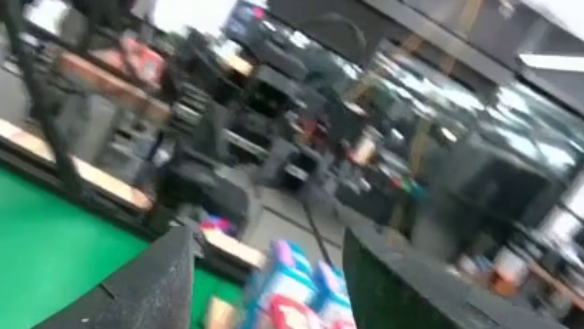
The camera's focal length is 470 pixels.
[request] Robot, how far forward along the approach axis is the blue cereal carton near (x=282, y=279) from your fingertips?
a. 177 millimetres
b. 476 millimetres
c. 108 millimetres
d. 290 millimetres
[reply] d
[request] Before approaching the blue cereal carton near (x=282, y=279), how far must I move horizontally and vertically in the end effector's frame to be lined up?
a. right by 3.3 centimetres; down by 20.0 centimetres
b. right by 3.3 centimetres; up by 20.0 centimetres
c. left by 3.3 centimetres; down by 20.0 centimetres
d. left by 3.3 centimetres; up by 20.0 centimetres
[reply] a
